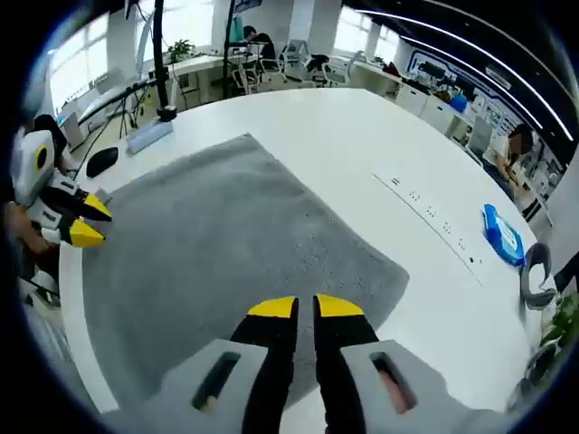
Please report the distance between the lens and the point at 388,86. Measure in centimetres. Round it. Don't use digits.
Two hundred seventy-five centimetres.
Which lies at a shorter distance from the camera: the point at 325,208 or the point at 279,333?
The point at 279,333.
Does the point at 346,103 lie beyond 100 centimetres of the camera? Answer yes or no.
No.
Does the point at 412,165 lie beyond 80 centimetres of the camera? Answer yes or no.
No.
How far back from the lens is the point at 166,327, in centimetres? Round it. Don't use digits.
Twelve centimetres.
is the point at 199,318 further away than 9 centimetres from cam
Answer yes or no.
Yes.
